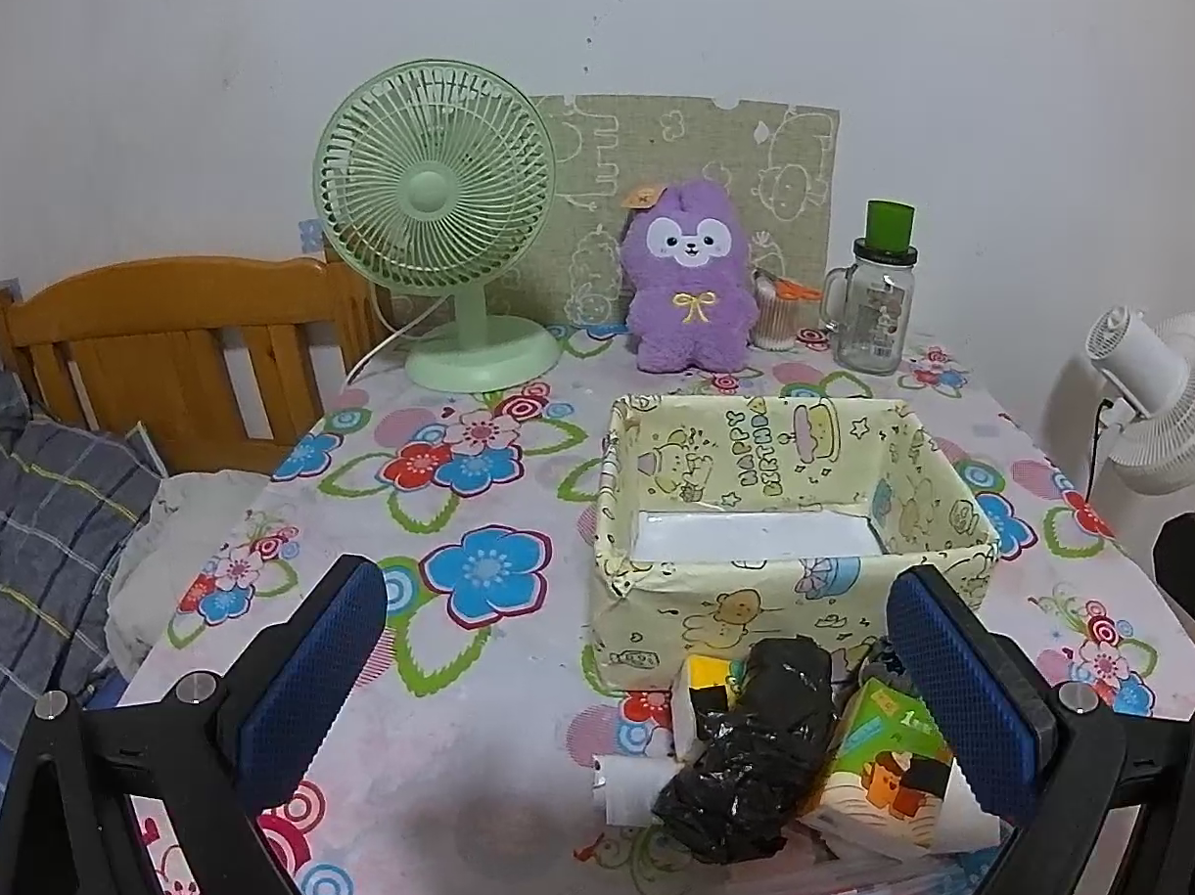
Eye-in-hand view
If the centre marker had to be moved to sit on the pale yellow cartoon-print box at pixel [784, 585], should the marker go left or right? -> Right
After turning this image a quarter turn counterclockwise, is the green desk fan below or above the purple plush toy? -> Below
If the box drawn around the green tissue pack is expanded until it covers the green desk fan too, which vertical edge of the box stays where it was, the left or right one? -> Right
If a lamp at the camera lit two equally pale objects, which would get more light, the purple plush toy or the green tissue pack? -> The green tissue pack
